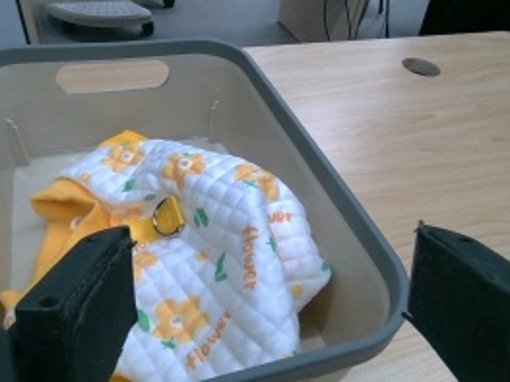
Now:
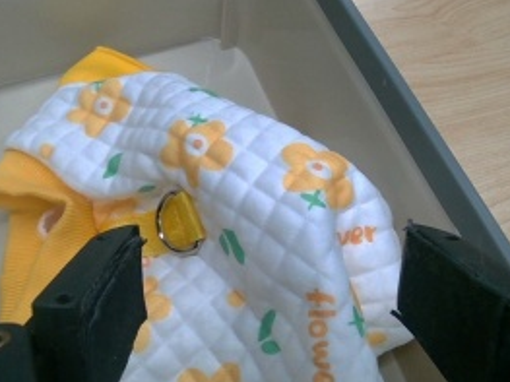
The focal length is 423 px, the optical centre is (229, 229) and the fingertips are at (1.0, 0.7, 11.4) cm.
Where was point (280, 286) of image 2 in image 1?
[228, 231]
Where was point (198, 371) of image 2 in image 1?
[172, 301]
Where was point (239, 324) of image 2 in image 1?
[202, 271]
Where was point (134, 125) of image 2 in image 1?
[146, 163]
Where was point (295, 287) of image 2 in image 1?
[236, 229]
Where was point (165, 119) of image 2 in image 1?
[166, 154]
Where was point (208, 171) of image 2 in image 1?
[190, 176]
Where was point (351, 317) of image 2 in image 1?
[268, 240]
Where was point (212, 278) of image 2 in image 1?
[187, 248]
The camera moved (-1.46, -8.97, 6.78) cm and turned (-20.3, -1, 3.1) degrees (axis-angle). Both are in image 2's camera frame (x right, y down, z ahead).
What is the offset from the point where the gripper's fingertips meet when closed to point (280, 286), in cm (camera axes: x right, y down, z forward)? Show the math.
In image 1: (228, 231)
Lens distortion: small
Without the rotation = (228, 231) rotated by (20.3, 1, -3.1) degrees = (231, 75)
Disparity in y = 75 - 286 = -211 px
Pixels from centre = 75 - 229 = -154 px
Depth = (focal length * move down - pixels from centre * move ahead) / disparity = (423 * (-8.97) - (-154) * 6.78) / (-211) = (-3794.31 - (-1044.12)) / (-211) = -2750.19 / (-211) = 13.0 cm
Right of the camera = (x - centre x) * depth / focal length = (280 - 229) * 13.0 / 423 = 1.6 cm
Down from the camera = (y - centre y) * depth / focal length = (286 - 229) * 13.0 / 423 = 1.8 cm
Offset = (right, down, depth) - fingertips = (1.6, 1.8, 13.0) - (1.0, 0.7, 11.4) = (0.6, 1.1, 1.6) cm
Would closing now pinch that exact spot? maybe
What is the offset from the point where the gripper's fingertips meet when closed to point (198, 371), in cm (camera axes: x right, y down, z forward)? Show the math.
In image 1: (172, 301)
Lens distortion: small
Without the rotation = (172, 301) rotated by (20.3, 1, -3.1) degrees = (179, 152)
Disparity in y = 152 - 371 = -219 px
Pixels from centre = 152 - 229 = -77 px
Depth = (focal length * move down - pixels from centre * move ahead) / disparity = (423 * (-8.97) - (-77) * 6.78) / (-219) = (-3794.31 - (-522.06)) / (-219) = -3272.25 / (-219) = 14.9 cm
Right of the camera = (x - centre x) * depth / focal length = (198 - 229) * 14.9 / 423 = -1.1 cm
Down from the camera = (y - centre y) * depth / focal length = (371 - 229) * 14.9 / 423 = 5.0 cm
Offset = (right, down, depth) - fingertips = (-1.1, 5.0, 14.9) - (1.0, 0.7, 11.4) = (-2.1, 4.3, 3.5) cm
Would closing now pinch that exact spot? no
